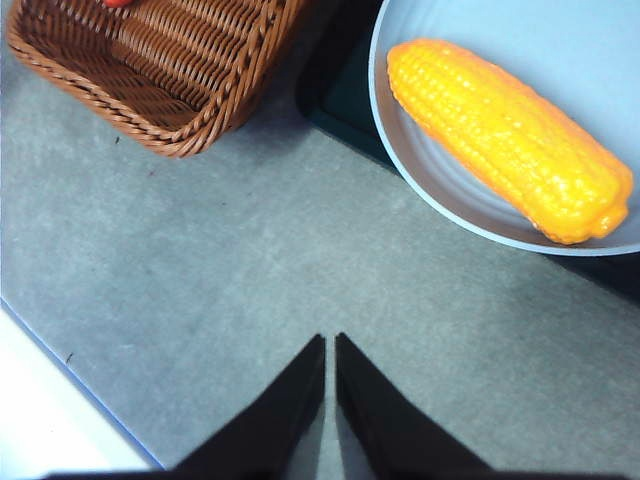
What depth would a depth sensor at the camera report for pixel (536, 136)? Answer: about 0.195 m
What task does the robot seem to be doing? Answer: It seems to be moving toy food between a basket and a plate.
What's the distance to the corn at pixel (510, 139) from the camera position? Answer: about 0.199 m
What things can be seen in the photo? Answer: There is a brown wicker basket with something red in it, an ear of corn on a plate, a dark object under the plate, a grey surface, and the dark gripper tips.
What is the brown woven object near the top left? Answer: It is a wicker basket.
